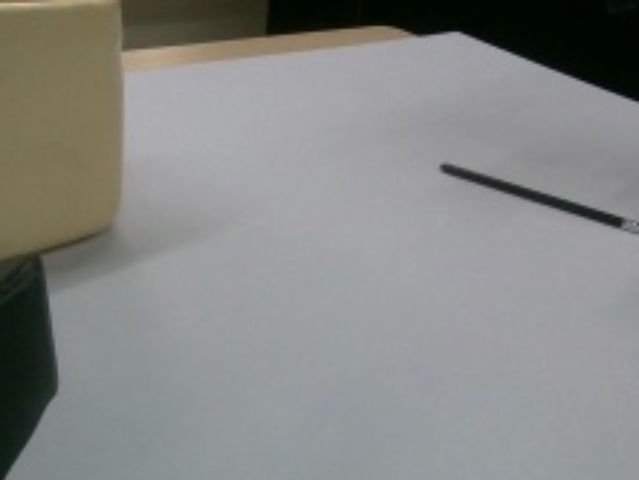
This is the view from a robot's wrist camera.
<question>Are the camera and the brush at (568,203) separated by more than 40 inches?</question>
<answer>Nope.</answer>
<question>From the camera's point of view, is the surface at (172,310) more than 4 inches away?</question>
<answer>Yep.</answer>
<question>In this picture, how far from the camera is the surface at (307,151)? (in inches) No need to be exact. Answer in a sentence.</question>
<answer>The z-distance from the camera to the surface at (307,151) is 16 inches.</answer>
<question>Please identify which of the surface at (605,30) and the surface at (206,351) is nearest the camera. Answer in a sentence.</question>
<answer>Depth-wise, of the surface at (605,30) and the surface at (206,351), the nearer is the surface at (206,351).</answer>
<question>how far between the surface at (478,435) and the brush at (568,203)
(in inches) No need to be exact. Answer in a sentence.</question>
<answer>The straight-line distance between the surface at (478,435) and the brush at (568,203) is 8 inches.</answer>
